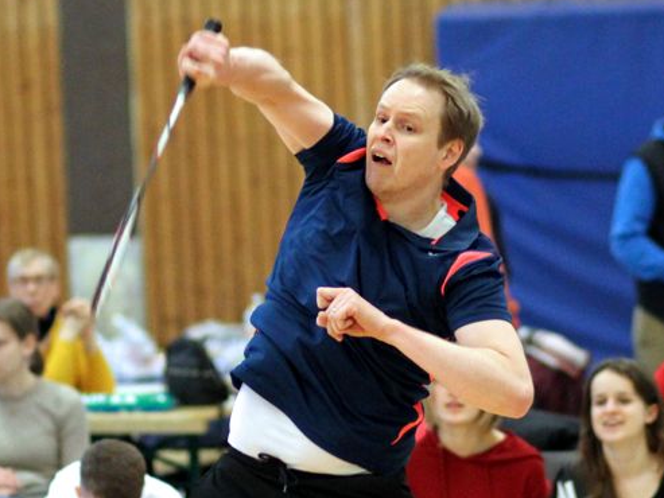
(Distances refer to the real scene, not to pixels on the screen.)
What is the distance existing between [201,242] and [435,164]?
1630cm

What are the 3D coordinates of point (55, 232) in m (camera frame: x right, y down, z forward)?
(-1.78, -0.11, 22.97)

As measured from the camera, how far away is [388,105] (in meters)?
6.46

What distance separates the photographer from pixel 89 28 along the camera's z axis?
22.8 meters

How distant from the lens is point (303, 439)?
650cm

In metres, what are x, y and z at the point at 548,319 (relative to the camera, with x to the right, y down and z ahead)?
(1.21, 0.40, 19.93)

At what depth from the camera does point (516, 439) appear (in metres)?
10.7

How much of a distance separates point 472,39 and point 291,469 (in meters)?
13.5

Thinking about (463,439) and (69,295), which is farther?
(69,295)

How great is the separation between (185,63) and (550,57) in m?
13.5

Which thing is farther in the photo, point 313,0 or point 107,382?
point 313,0

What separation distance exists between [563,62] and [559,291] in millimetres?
1277

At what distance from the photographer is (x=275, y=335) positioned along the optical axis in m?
6.54

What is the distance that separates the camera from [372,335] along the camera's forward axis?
5.92 metres

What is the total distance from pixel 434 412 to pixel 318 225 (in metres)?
4.11

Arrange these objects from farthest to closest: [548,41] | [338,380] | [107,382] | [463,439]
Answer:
1. [548,41]
2. [107,382]
3. [463,439]
4. [338,380]

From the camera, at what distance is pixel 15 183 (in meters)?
23.0

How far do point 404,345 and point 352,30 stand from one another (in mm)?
16549

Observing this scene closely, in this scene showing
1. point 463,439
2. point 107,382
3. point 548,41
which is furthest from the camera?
point 548,41

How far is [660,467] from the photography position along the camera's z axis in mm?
10402

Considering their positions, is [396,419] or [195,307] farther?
[195,307]

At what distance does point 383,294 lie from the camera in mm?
6469

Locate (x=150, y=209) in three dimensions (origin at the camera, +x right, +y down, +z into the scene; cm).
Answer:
(-117, -26, 2289)
